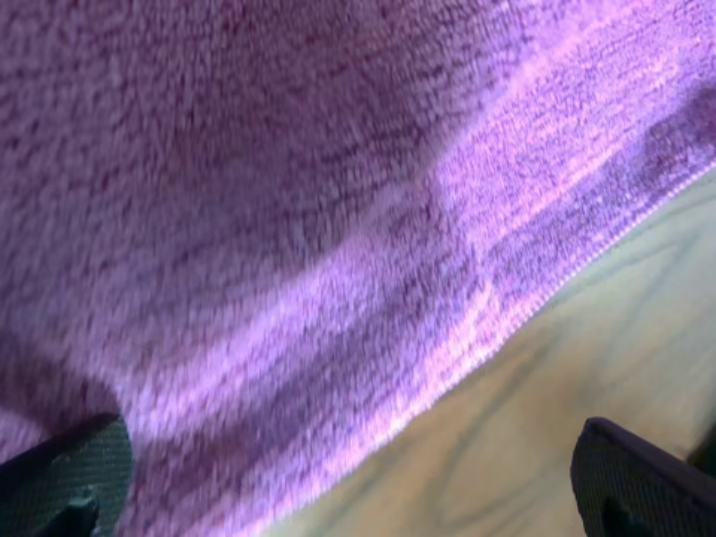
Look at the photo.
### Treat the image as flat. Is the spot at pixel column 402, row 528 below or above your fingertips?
below

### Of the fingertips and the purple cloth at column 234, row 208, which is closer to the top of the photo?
the purple cloth at column 234, row 208

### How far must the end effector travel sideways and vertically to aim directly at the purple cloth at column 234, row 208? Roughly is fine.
22 mm left, 40 mm up

